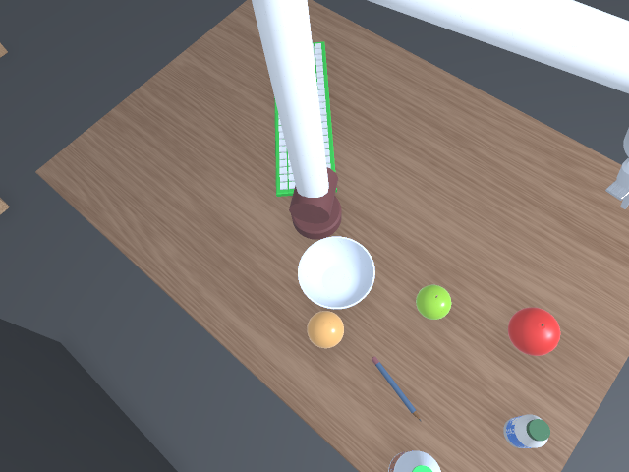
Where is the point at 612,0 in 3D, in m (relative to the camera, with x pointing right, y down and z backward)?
(1.300, -1.026, -2.032)

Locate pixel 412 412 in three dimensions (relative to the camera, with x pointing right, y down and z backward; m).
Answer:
(0.167, 0.301, -0.795)

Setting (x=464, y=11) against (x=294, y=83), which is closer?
(x=464, y=11)

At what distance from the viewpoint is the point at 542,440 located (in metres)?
0.685

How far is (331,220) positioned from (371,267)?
0.127 metres

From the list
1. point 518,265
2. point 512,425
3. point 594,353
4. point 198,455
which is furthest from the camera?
point 198,455

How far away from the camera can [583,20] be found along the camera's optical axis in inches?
17.41

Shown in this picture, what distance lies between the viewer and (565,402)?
31.23 inches

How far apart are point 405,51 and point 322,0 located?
1.190m

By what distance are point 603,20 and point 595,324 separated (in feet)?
1.937

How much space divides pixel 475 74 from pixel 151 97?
1.340 metres

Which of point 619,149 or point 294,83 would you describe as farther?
point 619,149

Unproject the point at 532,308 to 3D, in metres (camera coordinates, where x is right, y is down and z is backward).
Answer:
(0.376, 0.125, -0.805)

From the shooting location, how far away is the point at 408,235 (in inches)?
37.21

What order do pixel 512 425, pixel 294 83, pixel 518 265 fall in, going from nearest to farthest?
pixel 294 83, pixel 512 425, pixel 518 265

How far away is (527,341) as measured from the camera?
0.779m

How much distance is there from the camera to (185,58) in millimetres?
1199

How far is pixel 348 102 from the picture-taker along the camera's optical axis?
1.102 m

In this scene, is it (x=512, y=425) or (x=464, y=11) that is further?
(x=512, y=425)

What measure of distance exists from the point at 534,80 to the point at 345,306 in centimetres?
151.2

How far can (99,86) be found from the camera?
2015 millimetres

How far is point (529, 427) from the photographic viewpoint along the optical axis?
0.693 meters

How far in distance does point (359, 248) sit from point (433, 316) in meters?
0.186
